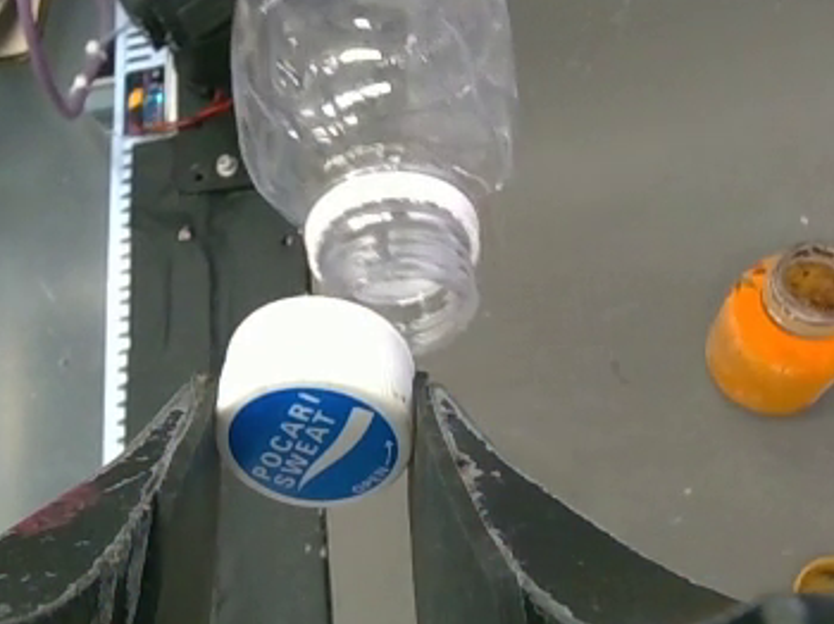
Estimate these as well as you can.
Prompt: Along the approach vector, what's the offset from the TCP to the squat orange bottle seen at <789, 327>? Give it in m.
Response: 0.164

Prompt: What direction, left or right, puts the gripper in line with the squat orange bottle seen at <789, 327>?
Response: right

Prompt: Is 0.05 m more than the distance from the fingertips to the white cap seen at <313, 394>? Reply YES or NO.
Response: YES

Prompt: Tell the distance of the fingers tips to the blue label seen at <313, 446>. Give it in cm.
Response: 1.6

